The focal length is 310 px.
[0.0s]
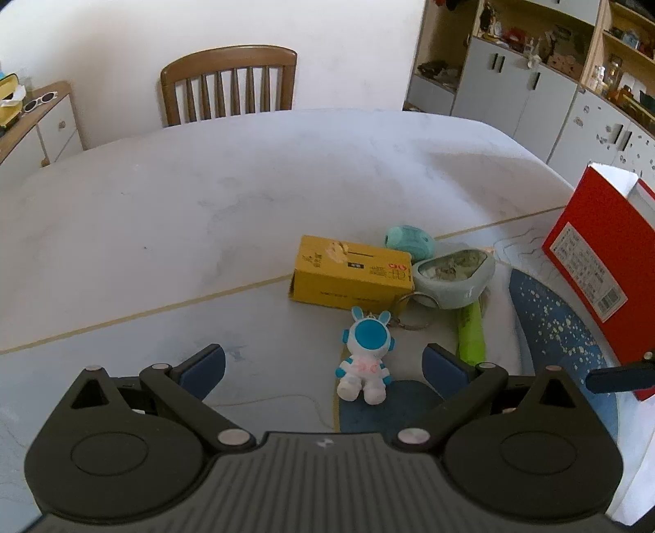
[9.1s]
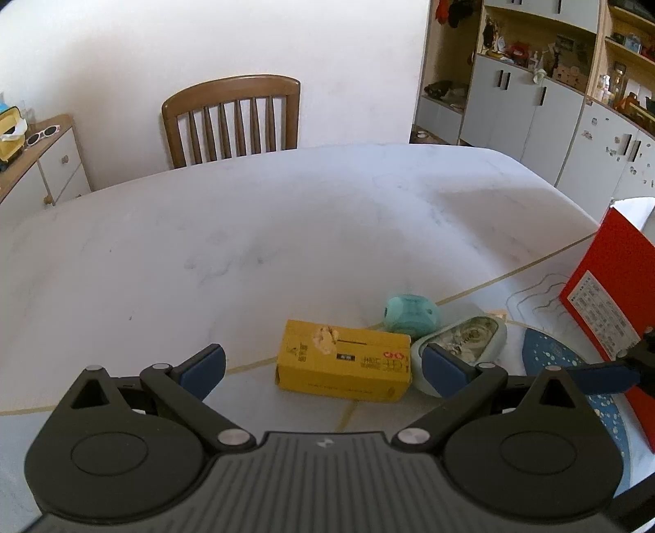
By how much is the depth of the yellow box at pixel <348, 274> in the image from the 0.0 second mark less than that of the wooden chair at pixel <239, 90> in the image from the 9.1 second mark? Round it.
25 inches
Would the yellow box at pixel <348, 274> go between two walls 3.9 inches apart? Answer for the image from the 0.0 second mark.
yes
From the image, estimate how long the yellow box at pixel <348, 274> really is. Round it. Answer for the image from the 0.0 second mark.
3 inches
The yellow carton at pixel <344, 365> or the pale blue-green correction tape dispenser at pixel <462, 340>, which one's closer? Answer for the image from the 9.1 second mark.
the yellow carton
